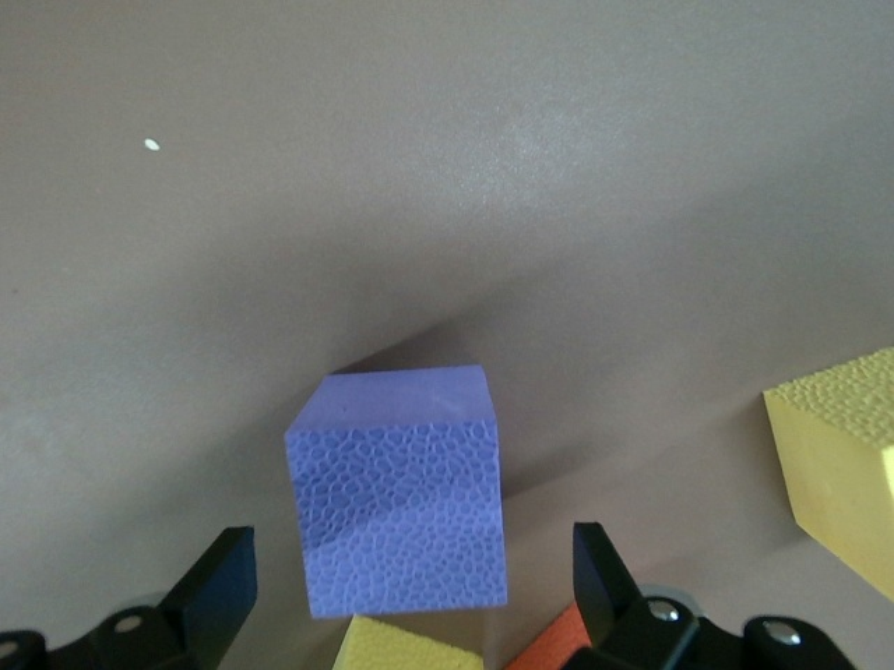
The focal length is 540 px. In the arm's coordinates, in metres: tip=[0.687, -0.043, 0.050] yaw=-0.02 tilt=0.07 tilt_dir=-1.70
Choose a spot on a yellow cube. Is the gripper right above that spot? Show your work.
Yellow cube: pixel (373, 645)
Spot straight below the gripper: (414, 533)
Offset right in the picture ≈ -0.021 m
Offset up in the picture ≈ -0.075 m
Picture right, in the arm's axes = (cos(yaw), sin(yaw)) = (cos(-0.02), sin(-0.02)) = (1.000, -0.020)
Picture up, in the arm's axes = (-sin(yaw), cos(yaw)) = (0.020, 1.000)
Move = offset right × picture right + offset up × picture up = -0.021 × (1.000, -0.020) + (-0.075) × (0.020, 1.000) = (-0.023, -0.075) m
New position = tip + move = (0.687, -0.043) + (-0.023, -0.075) = (0.664, -0.118) m
Distance to move = √((-0.023)² + (-0.075)²) = 0.078 m
Lined up (within 0.02 m)? 0.078 ≥ 0.02, so no
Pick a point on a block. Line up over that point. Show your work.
Block: pixel (393, 452)
Spot straight below the gripper: (414, 533)
Offset right in the picture ≈ -0.006 m
Offset up in the picture ≈ 0.028 m
Picture right, in the arm's axes = (cos(yaw), sin(yaw)) = (cos(-0.02), sin(-0.02)) = (1.000, -0.020)
Picture up, in the arm's axes = (-sin(yaw), cos(yaw)) = (0.020, 1.000)
Move = offset right × picture right + offset up × picture up = -0.006 × (1.000, -0.020) + 0.028 × (0.020, 1.000) = (-0.005, 0.028) m
New position = tip + move = (0.687, -0.043) + (-0.005, 0.028) = (0.682, -0.015) m
Distance to move = √((-0.005)² + 0.028²) = 0.028 m
Lined up to begin with (within 0.02 m)? 0.028 ≥ 0.02, so no
